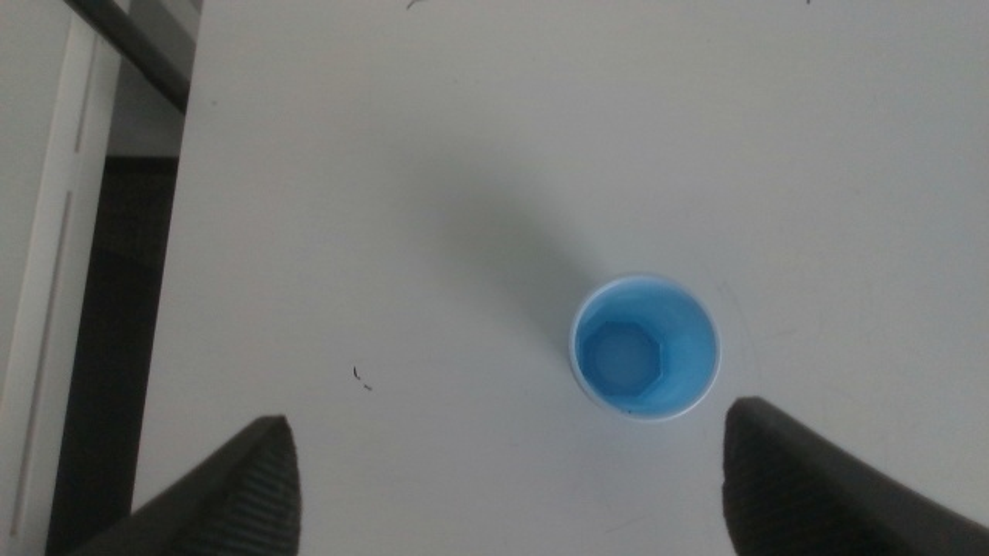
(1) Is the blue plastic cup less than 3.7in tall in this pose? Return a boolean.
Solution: true
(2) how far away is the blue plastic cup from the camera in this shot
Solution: 15.9in
